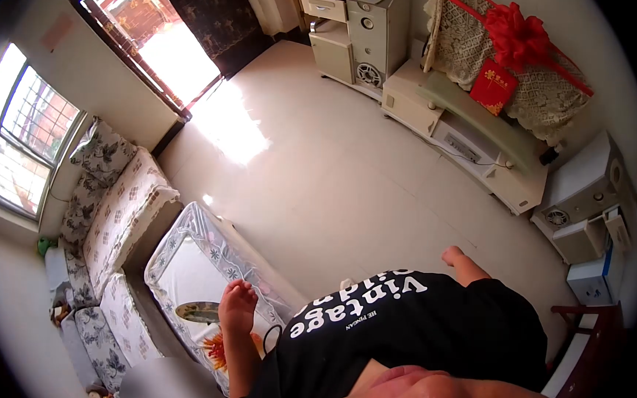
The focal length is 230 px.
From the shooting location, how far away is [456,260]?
0.547 m

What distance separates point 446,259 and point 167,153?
92.10 inches

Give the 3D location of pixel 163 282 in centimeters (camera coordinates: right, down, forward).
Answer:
(-90.7, 49.2, 102.9)

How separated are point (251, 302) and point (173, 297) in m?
0.968

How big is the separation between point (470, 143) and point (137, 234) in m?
2.368

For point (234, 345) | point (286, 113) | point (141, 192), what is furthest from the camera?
point (286, 113)

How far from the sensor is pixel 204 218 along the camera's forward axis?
1141 mm

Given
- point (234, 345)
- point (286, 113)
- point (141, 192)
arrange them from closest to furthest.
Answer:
1. point (234, 345)
2. point (141, 192)
3. point (286, 113)

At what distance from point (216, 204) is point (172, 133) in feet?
3.165

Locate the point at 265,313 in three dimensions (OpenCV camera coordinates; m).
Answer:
(-0.238, 0.519, 0.908)

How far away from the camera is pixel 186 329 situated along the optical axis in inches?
36.44

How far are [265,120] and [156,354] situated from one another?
2020mm

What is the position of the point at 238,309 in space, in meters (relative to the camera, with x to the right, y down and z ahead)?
(-0.157, 0.220, 0.390)

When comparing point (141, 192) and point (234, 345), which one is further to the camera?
point (141, 192)

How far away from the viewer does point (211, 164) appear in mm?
1651

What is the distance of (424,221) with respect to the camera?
127.8 cm

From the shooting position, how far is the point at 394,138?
4.937ft

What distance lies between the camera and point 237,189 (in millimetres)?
1625

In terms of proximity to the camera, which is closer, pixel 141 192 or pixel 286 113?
pixel 141 192

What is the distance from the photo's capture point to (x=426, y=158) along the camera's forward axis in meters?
1.407

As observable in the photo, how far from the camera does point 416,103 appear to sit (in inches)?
47.93

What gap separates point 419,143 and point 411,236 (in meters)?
0.655
